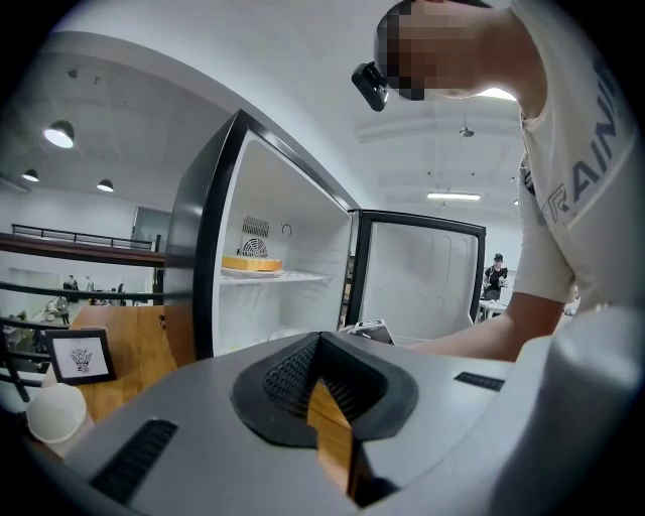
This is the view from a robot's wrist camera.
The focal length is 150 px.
<question>5000 mm — is the spot at pixel x=441, y=171 closer than that to the camera?</question>
<answer>yes</answer>
<question>300 mm — is the spot at pixel x=214, y=163 closer than that to the camera?</question>
<answer>yes</answer>
<question>270 mm — is the spot at pixel x=275, y=156 closer than that to the camera?</question>
<answer>yes</answer>
